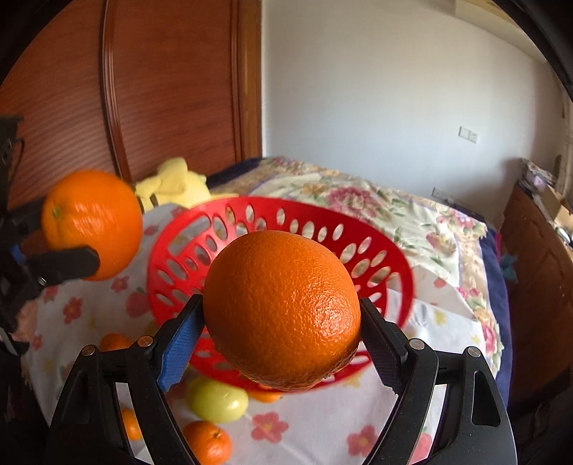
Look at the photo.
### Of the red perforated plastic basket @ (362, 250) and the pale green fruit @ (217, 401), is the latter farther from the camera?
nope

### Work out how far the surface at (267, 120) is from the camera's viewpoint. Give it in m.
2.064

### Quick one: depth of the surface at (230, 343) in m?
0.080

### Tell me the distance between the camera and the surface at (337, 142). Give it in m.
1.828

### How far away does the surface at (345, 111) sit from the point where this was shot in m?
1.619

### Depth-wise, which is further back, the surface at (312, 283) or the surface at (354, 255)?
surface at (354, 255)

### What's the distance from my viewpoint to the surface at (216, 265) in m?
0.097

